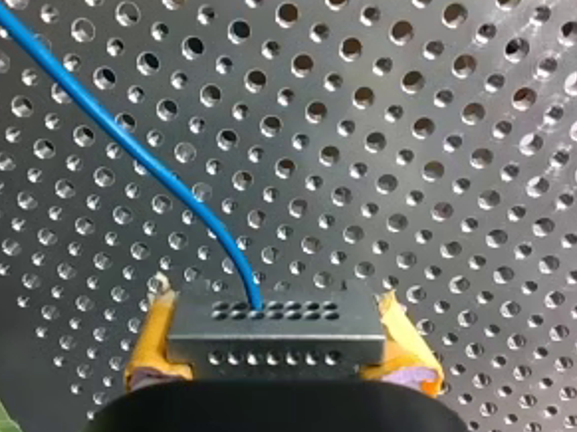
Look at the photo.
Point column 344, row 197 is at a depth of 273 millimetres.
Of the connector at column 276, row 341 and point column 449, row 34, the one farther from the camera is point column 449, row 34.
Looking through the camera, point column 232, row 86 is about 248 millimetres away.
